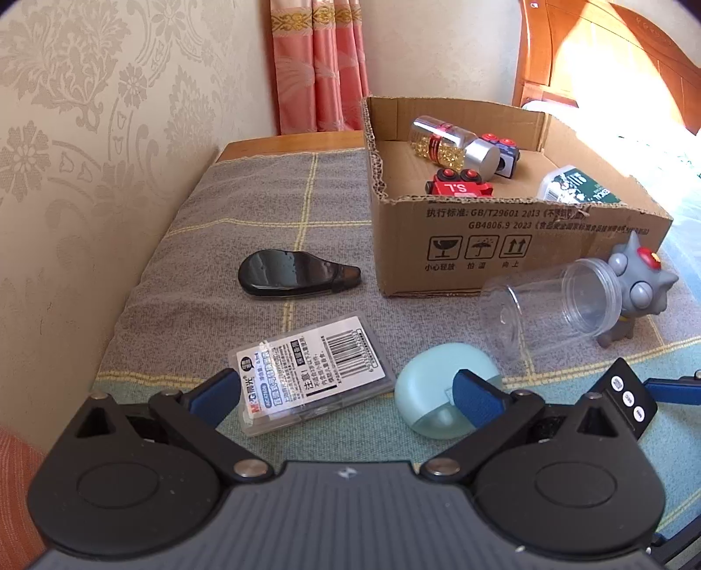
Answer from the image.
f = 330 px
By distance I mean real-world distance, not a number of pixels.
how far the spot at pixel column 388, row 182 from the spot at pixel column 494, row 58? 136.3 centimetres
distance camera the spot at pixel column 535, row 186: 29.4 centimetres
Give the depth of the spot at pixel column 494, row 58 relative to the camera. 105.6 centimetres
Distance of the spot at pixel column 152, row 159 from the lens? 26.6 centimetres
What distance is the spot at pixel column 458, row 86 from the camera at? 118.2 centimetres
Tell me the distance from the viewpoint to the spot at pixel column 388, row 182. 29.2 centimetres
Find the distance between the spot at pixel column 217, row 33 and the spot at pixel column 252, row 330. 48.0 centimetres
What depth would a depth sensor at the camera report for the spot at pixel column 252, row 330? 21.3 centimetres
